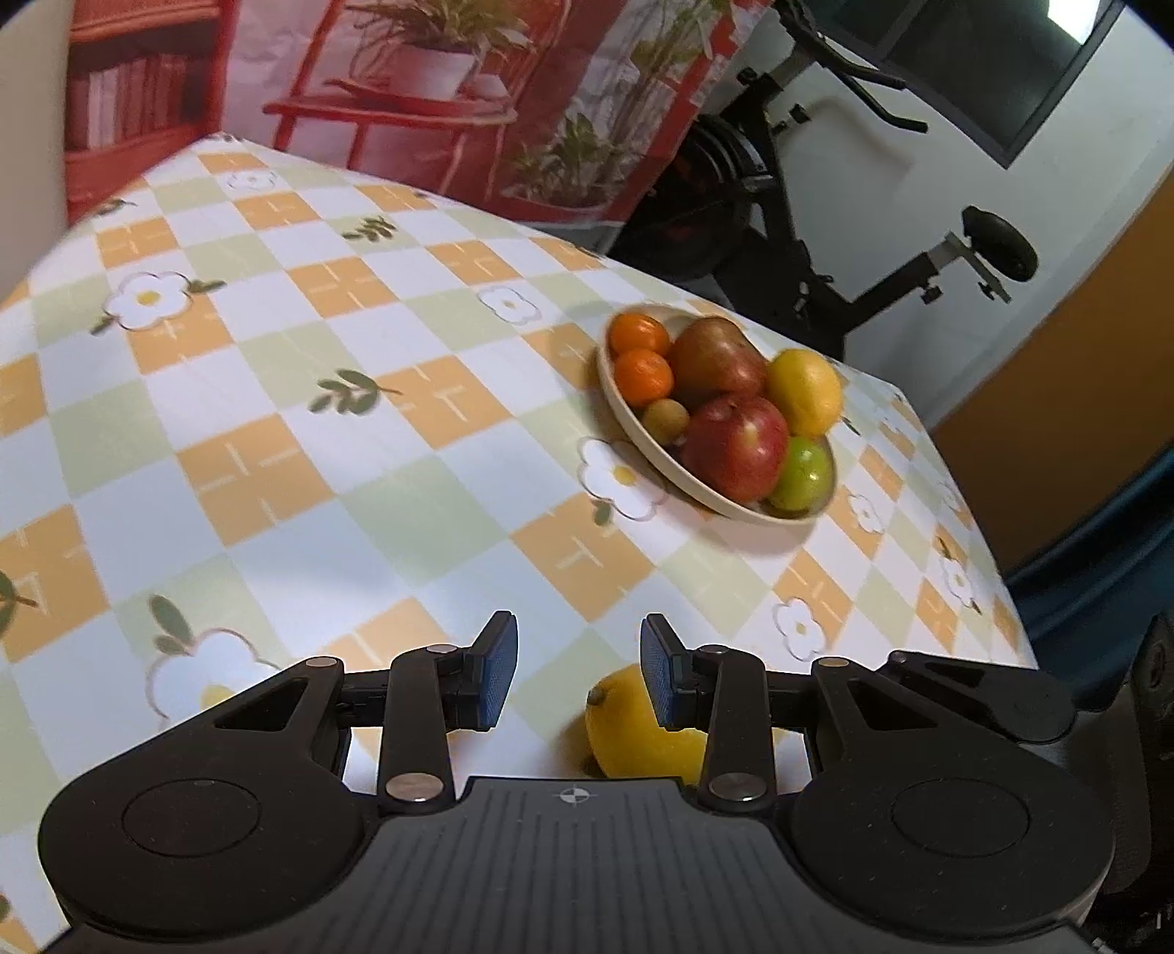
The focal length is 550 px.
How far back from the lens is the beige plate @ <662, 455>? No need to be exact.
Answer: 11 in
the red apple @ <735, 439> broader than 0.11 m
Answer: no
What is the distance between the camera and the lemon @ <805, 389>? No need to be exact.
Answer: 13 in
